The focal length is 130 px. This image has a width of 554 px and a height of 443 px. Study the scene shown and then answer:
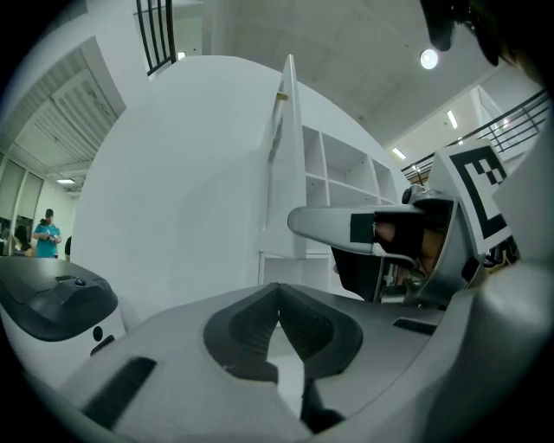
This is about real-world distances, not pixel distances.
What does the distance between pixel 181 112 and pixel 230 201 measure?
2.753 feet

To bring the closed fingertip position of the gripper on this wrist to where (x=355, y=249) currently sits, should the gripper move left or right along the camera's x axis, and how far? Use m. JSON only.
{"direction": "right", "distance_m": 0.042}

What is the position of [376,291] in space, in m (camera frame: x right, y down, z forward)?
(0.093, 0.067, 0.097)

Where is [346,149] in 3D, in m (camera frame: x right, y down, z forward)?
(0.449, -0.457, 0.725)

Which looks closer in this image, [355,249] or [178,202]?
[355,249]

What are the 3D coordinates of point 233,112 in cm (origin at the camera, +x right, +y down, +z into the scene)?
(-32.7, -81.0, 78.8)

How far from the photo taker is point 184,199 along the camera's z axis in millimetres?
599

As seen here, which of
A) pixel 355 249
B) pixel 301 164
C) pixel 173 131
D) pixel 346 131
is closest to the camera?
pixel 355 249

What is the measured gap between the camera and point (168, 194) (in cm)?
57.6

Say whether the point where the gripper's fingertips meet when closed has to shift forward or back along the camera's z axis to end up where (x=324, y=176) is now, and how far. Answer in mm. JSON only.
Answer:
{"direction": "forward", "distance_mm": 457}

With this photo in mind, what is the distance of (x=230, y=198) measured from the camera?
0.67m

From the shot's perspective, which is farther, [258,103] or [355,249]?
[258,103]

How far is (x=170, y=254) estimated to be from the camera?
0.53 metres

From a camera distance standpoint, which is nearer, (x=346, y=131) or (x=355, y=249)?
(x=355, y=249)

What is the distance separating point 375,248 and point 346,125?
5.717 ft

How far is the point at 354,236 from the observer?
0.08 m

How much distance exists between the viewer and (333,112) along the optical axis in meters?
1.20

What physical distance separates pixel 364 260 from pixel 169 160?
0.96 metres

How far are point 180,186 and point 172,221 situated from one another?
0.629ft

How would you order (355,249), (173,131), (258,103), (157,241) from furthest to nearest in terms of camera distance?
(258,103)
(173,131)
(157,241)
(355,249)

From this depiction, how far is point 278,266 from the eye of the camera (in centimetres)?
64.6

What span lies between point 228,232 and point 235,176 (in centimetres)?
31.3

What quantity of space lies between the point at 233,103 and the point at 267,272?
1246 mm

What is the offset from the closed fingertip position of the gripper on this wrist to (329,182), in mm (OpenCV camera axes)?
(239, -228, 471)

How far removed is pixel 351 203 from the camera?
2.621 ft

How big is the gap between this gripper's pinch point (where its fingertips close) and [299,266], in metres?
0.61

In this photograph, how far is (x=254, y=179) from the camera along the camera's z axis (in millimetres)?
730
